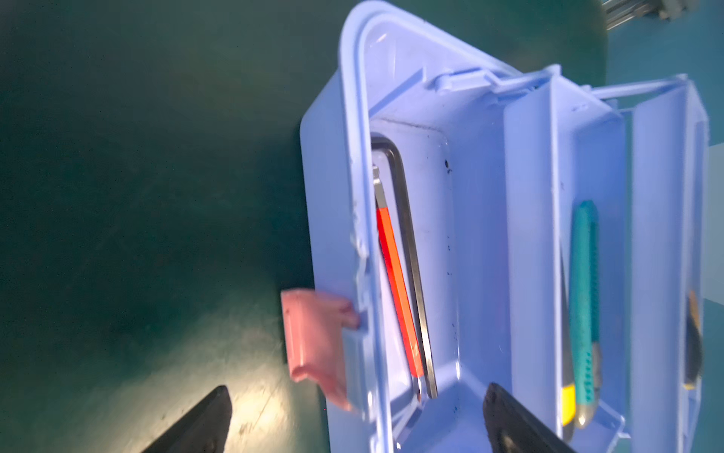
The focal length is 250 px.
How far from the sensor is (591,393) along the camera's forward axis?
0.193 m

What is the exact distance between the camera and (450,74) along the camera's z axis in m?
0.129

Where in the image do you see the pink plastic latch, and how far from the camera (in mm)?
(313, 337), 134 mm

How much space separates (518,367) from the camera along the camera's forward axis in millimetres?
148

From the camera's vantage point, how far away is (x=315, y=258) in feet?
0.481

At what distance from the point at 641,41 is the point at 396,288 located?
61.3 cm

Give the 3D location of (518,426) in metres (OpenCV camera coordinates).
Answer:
(0.046, 0.048, 0.071)

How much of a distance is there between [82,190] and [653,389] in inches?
14.37

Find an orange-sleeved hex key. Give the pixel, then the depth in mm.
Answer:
(400, 293), 185 mm

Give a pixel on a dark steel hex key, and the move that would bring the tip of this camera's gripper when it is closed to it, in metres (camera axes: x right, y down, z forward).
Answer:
(411, 255), offset (0.042, -0.043, 0.099)

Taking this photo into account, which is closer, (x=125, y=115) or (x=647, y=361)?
(x=125, y=115)

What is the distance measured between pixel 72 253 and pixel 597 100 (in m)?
0.294

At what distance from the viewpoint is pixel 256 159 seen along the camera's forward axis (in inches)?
5.48

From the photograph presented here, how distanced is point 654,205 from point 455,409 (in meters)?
0.213

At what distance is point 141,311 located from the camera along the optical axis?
11.5cm

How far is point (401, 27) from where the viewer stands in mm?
97

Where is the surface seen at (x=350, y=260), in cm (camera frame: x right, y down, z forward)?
(-0.3, 0.6, 10.0)

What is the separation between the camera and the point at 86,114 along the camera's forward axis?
104 millimetres

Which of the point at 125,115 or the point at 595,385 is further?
the point at 595,385

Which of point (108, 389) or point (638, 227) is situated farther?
point (638, 227)
